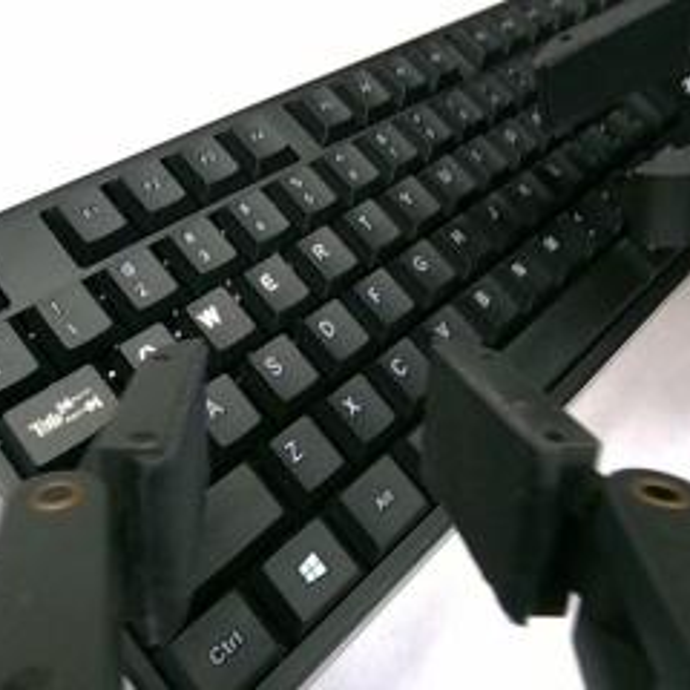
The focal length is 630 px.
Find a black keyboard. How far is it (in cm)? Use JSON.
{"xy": [375, 219], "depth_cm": 18.0}
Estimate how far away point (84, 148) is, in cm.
19.4
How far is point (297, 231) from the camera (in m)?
0.17
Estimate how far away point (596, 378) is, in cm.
20.1
